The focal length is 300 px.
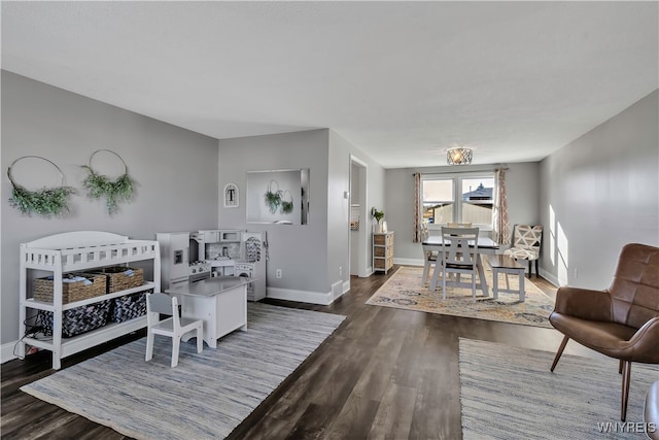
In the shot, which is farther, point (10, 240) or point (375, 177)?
point (375, 177)

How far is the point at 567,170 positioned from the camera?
4.64 meters

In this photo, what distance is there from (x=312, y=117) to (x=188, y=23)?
1875 millimetres

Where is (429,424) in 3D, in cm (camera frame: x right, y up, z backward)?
(58, -117, -171)

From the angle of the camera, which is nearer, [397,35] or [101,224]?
[397,35]

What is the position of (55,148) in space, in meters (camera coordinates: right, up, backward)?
(-2.46, 0.64, -2.68)

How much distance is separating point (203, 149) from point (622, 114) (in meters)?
5.09

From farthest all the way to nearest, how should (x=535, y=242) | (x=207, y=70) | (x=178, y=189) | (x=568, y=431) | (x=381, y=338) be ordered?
(x=535, y=242), (x=178, y=189), (x=381, y=338), (x=207, y=70), (x=568, y=431)

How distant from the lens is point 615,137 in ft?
10.8

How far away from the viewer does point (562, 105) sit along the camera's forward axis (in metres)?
3.02

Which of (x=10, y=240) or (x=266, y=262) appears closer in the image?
(x=10, y=240)

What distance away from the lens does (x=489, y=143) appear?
466 centimetres

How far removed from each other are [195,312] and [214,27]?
2.26m

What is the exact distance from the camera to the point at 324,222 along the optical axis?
3969mm

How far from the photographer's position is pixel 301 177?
4105 mm

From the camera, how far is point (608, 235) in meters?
3.39

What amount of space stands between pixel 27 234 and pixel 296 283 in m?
2.76

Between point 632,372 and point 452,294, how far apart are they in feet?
7.32

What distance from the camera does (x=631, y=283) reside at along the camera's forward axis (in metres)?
2.20

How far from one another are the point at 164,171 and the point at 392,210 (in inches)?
203

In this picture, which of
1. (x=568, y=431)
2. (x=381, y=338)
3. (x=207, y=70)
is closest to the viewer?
(x=568, y=431)

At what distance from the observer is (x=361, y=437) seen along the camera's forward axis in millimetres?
1609

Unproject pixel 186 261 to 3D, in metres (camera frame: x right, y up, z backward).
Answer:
(-1.74, -0.50, -3.65)
